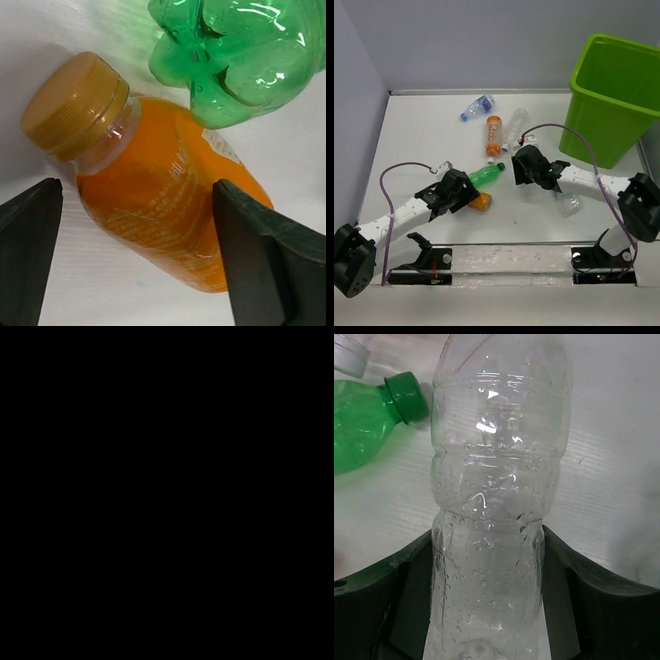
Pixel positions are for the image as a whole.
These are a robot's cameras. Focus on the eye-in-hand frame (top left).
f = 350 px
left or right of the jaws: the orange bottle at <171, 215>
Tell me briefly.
With the gripper as reference, the orange bottle at <171, 215> sits to the right.

